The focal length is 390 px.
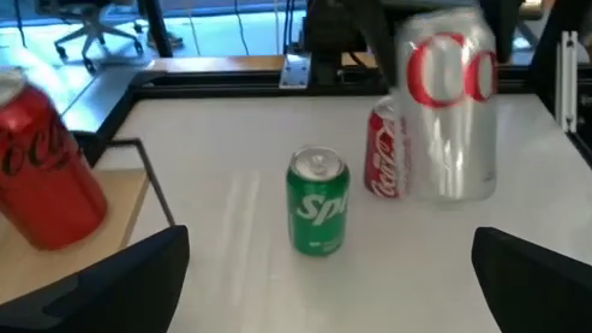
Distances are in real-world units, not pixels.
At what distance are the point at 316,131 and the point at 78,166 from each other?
41.0 cm

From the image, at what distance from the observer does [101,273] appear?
73 mm

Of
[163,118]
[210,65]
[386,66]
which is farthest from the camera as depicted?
[210,65]

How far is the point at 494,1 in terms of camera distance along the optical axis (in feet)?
0.810

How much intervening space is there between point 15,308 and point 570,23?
2.442 ft

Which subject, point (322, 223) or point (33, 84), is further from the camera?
point (322, 223)

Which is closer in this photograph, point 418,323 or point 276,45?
point 418,323

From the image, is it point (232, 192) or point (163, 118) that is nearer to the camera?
point (232, 192)

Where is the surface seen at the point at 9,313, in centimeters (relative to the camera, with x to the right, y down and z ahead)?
(-4.5, 2.3, 5.8)

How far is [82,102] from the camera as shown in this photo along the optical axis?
2397mm

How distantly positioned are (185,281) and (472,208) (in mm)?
359

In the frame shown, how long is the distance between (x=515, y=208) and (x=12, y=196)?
0.516m

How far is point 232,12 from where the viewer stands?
3167mm

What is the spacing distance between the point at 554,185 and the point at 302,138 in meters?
0.349

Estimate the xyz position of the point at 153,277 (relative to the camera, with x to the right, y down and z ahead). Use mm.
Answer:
(-32, 24, 84)

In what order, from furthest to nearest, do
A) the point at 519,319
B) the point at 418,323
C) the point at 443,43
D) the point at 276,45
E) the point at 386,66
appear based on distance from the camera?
the point at 276,45
the point at 418,323
the point at 386,66
the point at 443,43
the point at 519,319

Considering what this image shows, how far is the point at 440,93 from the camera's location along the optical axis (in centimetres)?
23.9

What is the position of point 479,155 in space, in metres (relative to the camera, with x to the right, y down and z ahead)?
(0.113, -0.007, 0.244)

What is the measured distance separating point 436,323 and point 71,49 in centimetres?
340.4

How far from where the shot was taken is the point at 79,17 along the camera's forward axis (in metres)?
2.780

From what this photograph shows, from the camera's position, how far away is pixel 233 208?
0.511 meters

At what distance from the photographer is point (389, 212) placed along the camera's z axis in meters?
0.492

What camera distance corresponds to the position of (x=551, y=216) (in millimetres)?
474
